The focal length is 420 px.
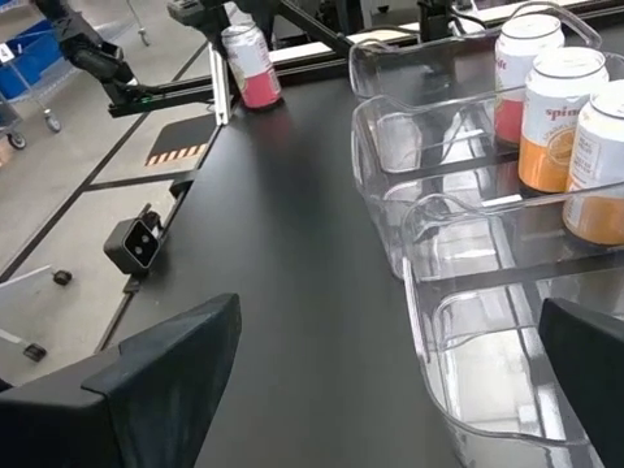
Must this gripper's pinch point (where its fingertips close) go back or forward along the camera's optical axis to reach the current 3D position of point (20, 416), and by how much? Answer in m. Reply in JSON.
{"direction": "back", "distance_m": 0.060}

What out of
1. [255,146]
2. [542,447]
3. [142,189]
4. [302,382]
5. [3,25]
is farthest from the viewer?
[3,25]

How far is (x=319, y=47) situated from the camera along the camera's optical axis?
84.7cm

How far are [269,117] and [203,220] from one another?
247 millimetres

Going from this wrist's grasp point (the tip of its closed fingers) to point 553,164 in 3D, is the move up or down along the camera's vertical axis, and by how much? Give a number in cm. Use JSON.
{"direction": "up", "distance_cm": 8.3}

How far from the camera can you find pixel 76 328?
171.4 cm

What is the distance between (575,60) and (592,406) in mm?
349

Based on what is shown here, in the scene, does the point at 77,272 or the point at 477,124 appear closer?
the point at 477,124

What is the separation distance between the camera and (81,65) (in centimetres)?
79.0

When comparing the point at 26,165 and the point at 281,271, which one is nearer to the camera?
the point at 281,271

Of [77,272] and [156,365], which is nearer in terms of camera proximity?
[156,365]

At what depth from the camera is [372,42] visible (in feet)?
2.215

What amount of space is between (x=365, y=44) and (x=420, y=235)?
0.499 metres

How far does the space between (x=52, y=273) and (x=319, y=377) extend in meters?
2.030

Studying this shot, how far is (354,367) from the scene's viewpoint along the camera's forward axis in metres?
0.331

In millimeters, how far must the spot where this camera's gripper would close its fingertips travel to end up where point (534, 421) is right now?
223

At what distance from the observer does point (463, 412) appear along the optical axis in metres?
0.278

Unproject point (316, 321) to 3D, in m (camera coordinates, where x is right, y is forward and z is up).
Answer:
(0.005, 0.373, -0.077)

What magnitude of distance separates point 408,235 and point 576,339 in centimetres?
22.0

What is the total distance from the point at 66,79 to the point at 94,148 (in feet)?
5.391

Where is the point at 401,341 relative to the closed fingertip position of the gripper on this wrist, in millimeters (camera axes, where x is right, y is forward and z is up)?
(51, 227, -67)

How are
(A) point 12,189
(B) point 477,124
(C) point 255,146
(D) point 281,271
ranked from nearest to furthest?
1. (D) point 281,271
2. (B) point 477,124
3. (C) point 255,146
4. (A) point 12,189

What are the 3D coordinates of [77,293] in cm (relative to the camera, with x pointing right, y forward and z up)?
(-98.4, 187.1, -25.0)

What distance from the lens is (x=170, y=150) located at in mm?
2649

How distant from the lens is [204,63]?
11.605 feet

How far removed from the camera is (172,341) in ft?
0.257

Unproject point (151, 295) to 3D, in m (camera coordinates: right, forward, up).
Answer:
(-0.167, 0.460, -0.065)
